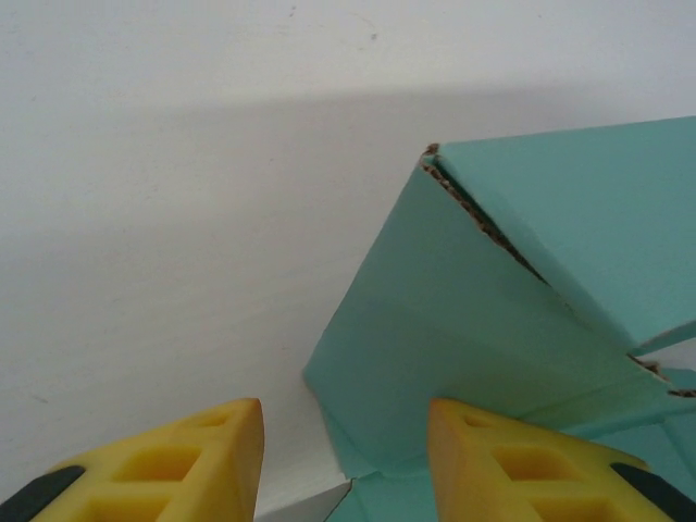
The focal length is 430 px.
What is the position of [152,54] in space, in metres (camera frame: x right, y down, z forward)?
(-0.071, -0.077, 0.158)

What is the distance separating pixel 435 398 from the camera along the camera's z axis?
9.0 centimetres

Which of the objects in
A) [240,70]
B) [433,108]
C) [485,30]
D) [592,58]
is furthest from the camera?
[592,58]

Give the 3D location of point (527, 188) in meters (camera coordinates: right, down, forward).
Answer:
(0.027, -0.011, 0.063)

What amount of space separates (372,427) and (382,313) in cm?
4.4

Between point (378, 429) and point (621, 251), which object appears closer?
point (621, 251)

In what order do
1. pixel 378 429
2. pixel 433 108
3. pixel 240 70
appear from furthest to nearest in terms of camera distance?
1. pixel 433 108
2. pixel 240 70
3. pixel 378 429

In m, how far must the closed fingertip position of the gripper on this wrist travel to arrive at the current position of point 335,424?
0.051

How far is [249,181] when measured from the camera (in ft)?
0.514

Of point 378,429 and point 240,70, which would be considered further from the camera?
point 240,70

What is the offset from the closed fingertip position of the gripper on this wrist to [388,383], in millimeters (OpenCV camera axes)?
(9, -6, 8)

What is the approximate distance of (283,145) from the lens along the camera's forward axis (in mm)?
165

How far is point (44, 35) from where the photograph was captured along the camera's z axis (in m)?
0.147

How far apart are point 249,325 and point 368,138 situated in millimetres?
92

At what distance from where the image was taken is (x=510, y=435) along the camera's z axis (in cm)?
7.2

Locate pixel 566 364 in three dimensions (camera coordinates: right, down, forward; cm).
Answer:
(3.5, 1.6, 6.6)

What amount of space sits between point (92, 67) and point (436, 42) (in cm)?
15.3

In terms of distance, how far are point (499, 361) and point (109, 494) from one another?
0.063m

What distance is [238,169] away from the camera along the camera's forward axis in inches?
6.16

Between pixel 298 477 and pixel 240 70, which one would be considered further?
pixel 240 70

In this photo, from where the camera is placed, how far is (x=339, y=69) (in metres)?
0.185

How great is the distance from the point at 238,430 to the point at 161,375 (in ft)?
0.218

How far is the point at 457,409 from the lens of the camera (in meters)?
0.083

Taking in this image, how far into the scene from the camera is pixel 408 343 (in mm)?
89

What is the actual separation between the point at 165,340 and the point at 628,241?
12.3 cm

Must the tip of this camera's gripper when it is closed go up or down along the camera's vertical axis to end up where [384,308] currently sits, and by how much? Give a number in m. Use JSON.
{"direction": "up", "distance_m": 0.025}

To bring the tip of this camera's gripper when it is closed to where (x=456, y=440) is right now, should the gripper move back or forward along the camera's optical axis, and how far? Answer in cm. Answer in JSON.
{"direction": "back", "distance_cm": 2.0}
